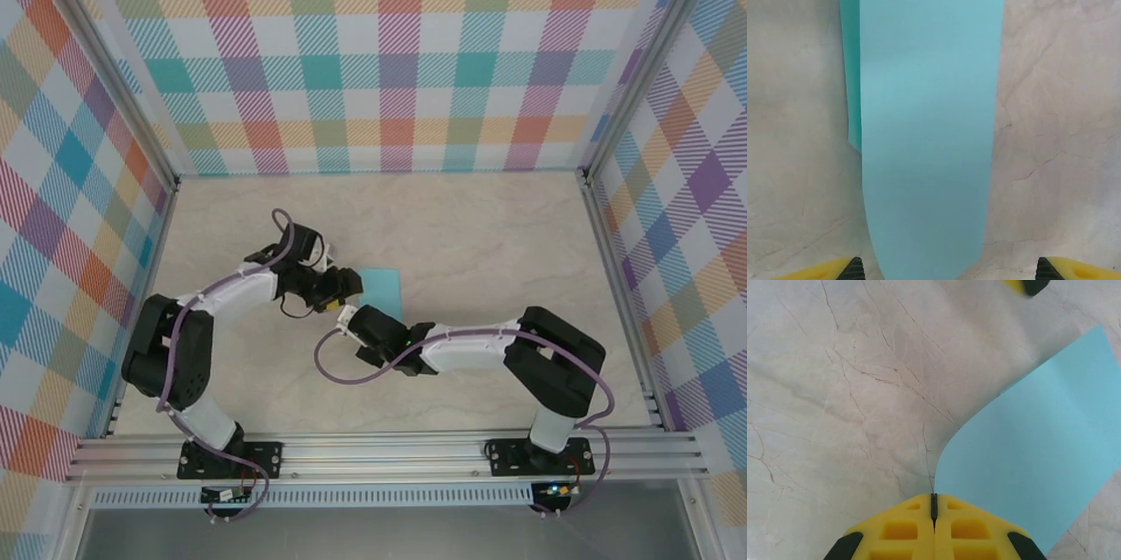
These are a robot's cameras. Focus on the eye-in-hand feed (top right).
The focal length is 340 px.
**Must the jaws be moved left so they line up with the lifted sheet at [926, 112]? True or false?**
True.

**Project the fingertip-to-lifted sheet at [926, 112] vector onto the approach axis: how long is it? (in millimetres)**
99

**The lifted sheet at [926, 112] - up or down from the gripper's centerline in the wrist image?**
up

